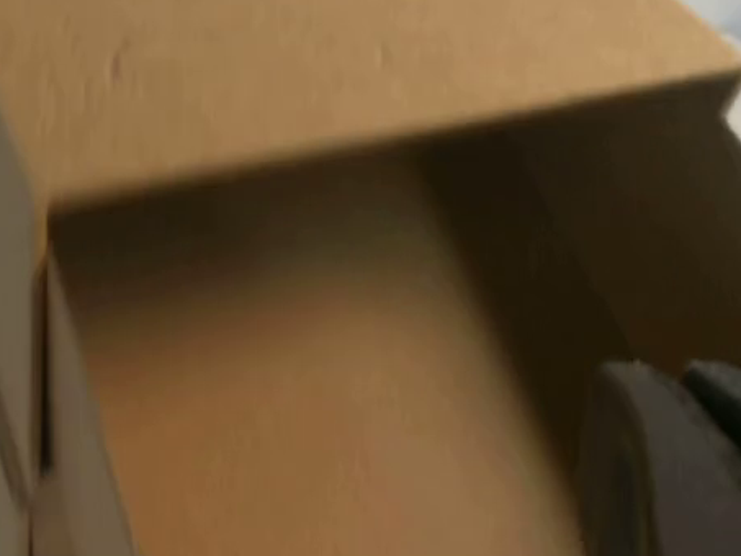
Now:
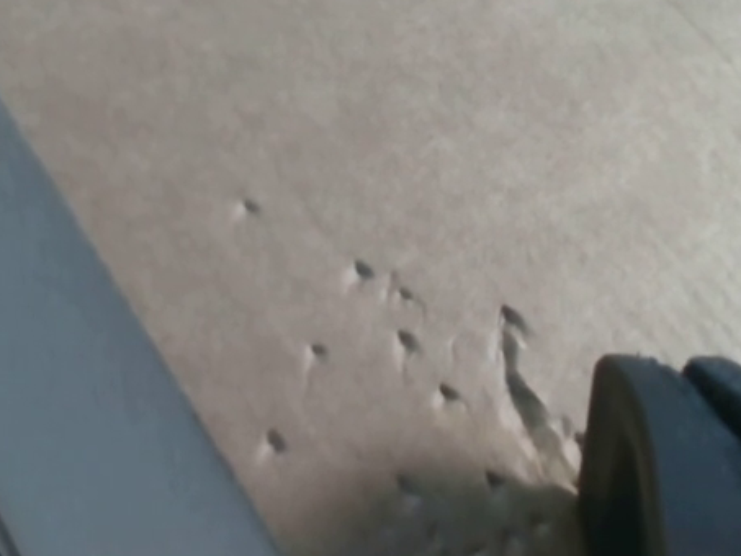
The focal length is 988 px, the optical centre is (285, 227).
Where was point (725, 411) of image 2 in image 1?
on the gripper
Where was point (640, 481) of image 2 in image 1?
on the gripper
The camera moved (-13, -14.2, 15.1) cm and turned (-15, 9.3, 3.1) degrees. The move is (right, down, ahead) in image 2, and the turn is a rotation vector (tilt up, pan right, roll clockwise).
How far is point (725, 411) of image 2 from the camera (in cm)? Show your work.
In image 1: it moves with the camera, so can't triangulate
Depth by eye ≈ 10.1 cm
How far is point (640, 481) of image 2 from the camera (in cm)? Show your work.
In image 1: it moves with the camera, so can't triangulate
Depth by eye ≈ 9.0 cm
